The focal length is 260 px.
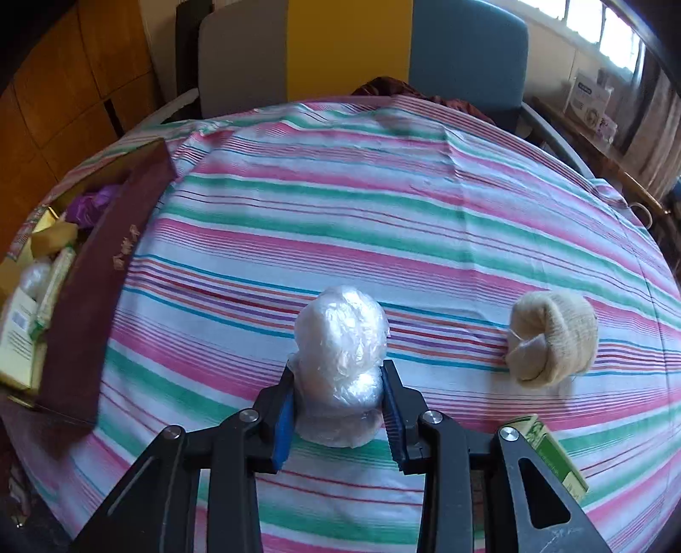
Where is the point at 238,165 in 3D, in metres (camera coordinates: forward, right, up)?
(0.231, -0.104, 0.136)

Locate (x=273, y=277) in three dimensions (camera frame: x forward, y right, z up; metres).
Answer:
(0.164, -0.042, 0.013)

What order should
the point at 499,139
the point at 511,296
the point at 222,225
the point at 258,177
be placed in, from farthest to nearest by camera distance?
the point at 499,139, the point at 258,177, the point at 222,225, the point at 511,296

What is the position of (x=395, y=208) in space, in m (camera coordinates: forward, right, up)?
(0.197, 0.045, 0.071)

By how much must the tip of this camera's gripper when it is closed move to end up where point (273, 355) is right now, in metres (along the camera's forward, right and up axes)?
(0.008, -0.037, 0.005)

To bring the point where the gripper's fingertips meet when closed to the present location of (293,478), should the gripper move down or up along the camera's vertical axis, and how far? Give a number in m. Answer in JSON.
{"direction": "down", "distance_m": 0.052}

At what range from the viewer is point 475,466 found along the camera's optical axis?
0.063m

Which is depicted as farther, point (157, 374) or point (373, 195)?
point (373, 195)

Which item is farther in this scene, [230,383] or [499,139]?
[499,139]

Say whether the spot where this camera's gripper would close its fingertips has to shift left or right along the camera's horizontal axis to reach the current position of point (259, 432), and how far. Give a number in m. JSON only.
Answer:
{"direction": "left", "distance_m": 0.027}

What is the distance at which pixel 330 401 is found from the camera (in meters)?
0.096

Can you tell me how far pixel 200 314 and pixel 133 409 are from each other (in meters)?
0.078

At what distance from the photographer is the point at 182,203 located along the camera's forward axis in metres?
0.198

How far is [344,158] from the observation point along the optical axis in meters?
0.235

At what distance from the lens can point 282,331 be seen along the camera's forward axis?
5.70 inches

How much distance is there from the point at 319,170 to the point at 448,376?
0.203m

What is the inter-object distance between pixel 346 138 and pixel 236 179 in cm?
13.3

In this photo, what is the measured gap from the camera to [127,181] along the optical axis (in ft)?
0.481

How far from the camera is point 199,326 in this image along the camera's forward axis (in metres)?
0.145

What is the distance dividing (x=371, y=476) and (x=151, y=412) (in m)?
0.128

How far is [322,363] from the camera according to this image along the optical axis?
97mm

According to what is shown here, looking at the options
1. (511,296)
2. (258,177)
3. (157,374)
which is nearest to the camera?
(157,374)

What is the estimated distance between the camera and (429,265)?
0.171 metres

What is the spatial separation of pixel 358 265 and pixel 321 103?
30.0 cm

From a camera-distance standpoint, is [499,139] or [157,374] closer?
[157,374]

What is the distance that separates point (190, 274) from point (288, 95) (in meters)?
0.814

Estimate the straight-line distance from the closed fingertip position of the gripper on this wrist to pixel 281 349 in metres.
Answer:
0.035
